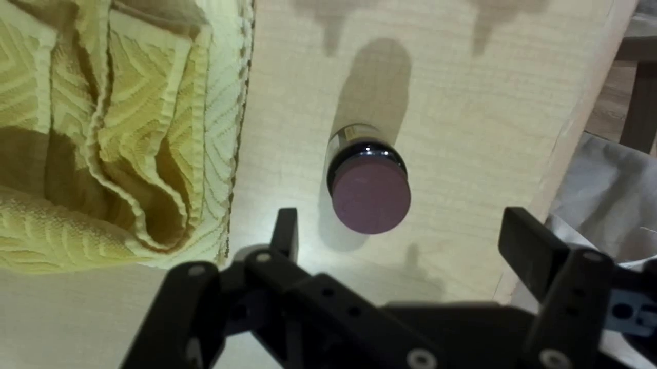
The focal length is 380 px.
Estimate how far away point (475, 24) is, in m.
0.250
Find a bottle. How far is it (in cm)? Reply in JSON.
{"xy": [366, 168], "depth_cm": 18.2}
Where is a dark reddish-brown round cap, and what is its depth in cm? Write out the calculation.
Pixel: (370, 193)
Endpoints: (332, 195), (410, 195)
Apparent span = 410 - 332 = 78 px
Physical span ~ 3.8 cm
Distance from the camera = focal length * physical span / apparent span = 380 * 3.8 / 78 = 18.5 cm
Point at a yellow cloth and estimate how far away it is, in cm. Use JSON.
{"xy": [119, 122], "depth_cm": 22.6}
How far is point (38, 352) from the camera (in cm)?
32.7
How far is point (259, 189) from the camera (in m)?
0.284
